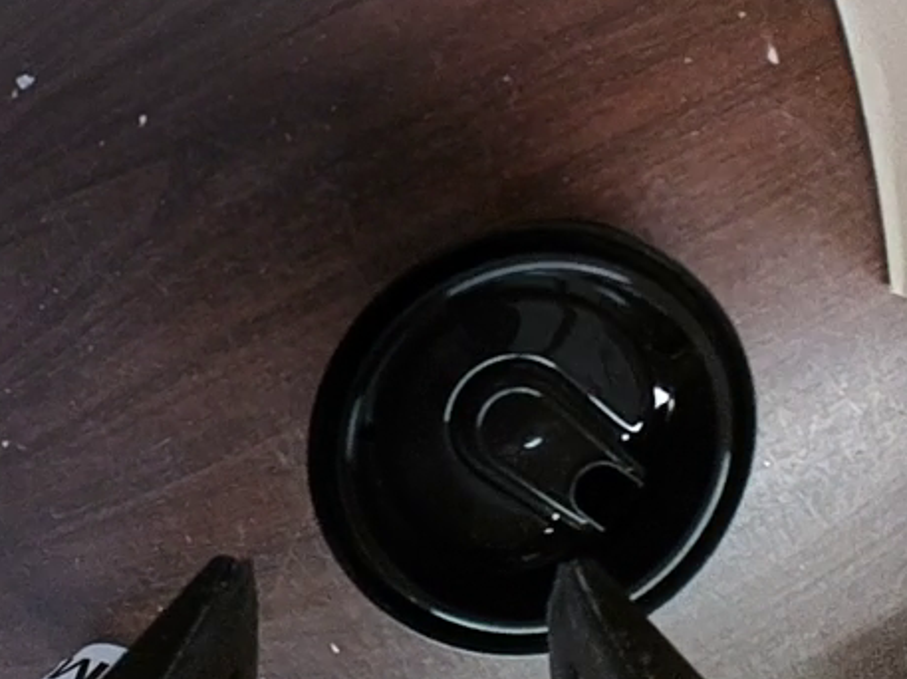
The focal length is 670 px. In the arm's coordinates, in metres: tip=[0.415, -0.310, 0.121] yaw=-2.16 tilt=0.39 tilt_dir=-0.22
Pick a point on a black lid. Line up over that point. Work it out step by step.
Black lid: pixel (534, 406)
Spot straight below the gripper: (435, 482)
Error right in the image ≈ 0.021 m
Error up in the image ≈ 0.017 m
Image right, in the arm's axes = (cos(yaw), sin(yaw)) = (cos(-2.16), sin(-2.16)) = (-0.556, -0.831)
Image up, in the arm's axes = (-sin(yaw), cos(yaw)) = (0.831, -0.556)
Move = error right * image right + error up * image up = 0.021 * (-0.556, -0.831) + 0.017 * (0.831, -0.556) = (0.002, -0.027) m
Goal = tip + move = (0.415, -0.310) + (0.002, -0.027) = (0.417, -0.337) m
Distance to move = sqrt(0.002^2 + (-0.027)^2) = 0.027 m
Lined up to begin with (within 0.02 m)? 0.027 >= 0.02, so no
